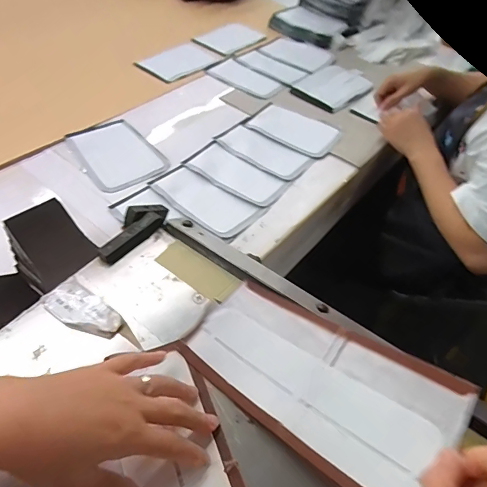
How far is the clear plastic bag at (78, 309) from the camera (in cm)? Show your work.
Endpoints: (52, 290), (115, 334)
Real size ≈ 7.3 cm
Size in pixels = sqrt((115 - 52)^2 + (334 - 290)^2) = 77 px
Focal length ≈ 390 px
Depth = focal length * real size / size in pixels = 390 * 7.3 / 77 = 37.0 cm
